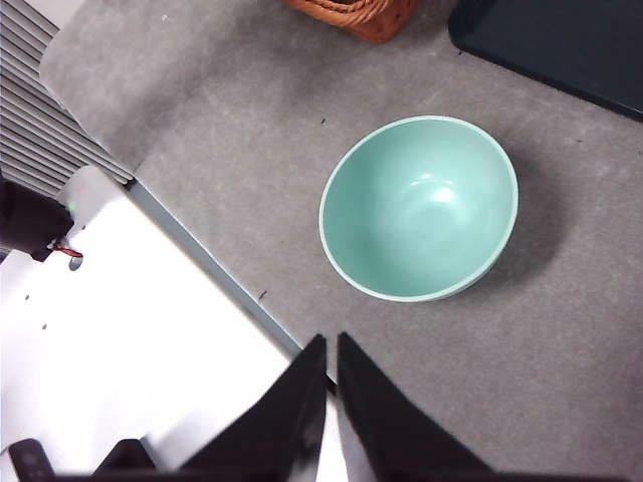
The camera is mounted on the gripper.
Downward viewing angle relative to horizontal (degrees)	58
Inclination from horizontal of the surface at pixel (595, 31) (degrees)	1
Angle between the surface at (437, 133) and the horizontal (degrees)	69
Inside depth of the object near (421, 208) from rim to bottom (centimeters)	5.0
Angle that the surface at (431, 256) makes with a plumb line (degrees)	82
